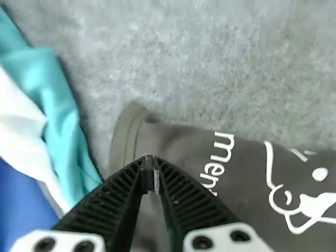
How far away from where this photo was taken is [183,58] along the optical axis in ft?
0.53

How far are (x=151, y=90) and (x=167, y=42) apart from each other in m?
0.03

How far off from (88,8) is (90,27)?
1.2cm

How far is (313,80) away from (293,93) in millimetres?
15

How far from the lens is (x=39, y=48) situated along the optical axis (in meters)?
0.16

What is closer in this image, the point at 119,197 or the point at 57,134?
the point at 119,197

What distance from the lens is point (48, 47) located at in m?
0.16

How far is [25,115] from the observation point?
0.15 meters

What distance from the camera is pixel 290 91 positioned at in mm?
169

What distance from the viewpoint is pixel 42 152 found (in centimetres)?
15.9

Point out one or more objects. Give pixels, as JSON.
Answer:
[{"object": "olive shirt", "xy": [210, 158]}]

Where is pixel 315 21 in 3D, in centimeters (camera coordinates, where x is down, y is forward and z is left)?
(-6.7, 15.8, -10.2)

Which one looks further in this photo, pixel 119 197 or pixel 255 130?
pixel 255 130

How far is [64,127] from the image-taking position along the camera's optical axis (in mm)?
159

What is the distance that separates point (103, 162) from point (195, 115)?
7.5 cm

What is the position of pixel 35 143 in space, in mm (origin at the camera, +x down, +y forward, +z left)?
(14, 157, 83)

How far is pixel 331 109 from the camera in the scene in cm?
17.0
